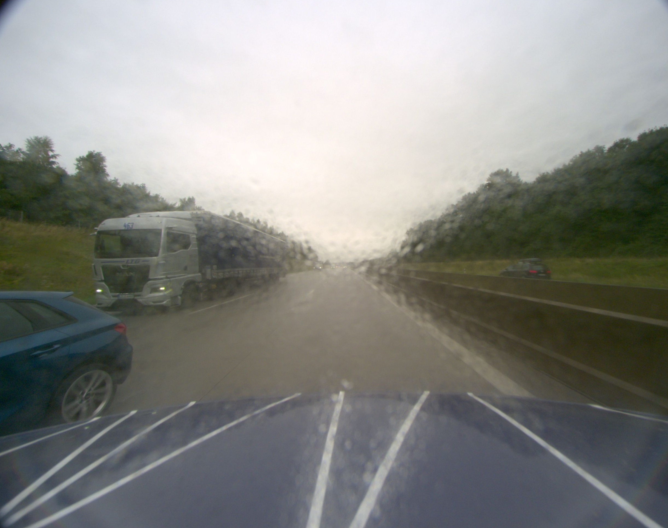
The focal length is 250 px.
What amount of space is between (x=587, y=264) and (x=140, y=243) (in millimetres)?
40813

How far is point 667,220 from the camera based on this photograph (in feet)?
97.3

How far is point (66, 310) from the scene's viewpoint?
2.63m

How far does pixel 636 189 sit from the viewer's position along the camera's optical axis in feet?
123

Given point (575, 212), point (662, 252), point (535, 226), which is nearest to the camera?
point (662, 252)

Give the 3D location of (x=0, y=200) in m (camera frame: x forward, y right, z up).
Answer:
(31.23, -39.63, 7.51)

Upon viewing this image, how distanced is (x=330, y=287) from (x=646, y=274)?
90.6ft

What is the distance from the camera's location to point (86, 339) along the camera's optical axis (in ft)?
8.87

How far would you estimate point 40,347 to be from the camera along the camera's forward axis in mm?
2627

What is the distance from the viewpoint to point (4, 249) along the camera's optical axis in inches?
655

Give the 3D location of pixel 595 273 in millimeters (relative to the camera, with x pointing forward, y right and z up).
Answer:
(24645, 26810, -1020)

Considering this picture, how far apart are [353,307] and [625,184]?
56781 mm

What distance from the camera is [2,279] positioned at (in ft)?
44.2

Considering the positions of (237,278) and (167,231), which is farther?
(237,278)

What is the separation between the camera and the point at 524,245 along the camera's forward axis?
52.3 m

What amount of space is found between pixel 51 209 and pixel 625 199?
82451 mm

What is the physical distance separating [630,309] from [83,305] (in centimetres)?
881

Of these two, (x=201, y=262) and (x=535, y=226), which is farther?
(x=535, y=226)

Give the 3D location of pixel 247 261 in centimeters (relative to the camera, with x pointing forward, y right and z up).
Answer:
(1557, -532, 14)

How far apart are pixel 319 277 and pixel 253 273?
1536 cm

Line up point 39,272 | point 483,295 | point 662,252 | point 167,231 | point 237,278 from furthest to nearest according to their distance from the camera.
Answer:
point 662,252, point 39,272, point 237,278, point 483,295, point 167,231

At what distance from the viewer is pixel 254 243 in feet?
54.7

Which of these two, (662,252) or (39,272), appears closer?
(39,272)
